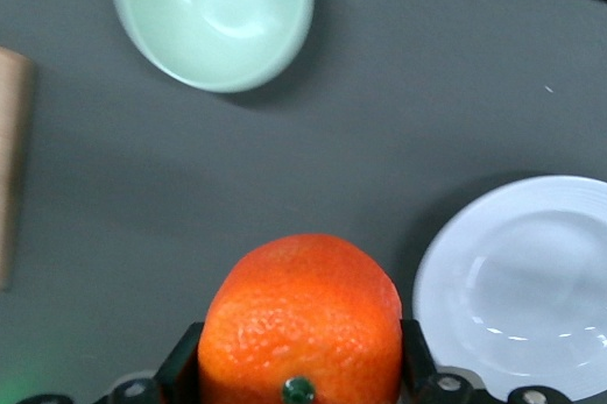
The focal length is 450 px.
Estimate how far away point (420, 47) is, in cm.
36.4
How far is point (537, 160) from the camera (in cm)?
38.5
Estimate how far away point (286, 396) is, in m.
0.12
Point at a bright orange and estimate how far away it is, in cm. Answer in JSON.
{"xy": [305, 307], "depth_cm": 12.9}
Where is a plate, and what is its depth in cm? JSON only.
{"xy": [549, 284], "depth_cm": 41.0}
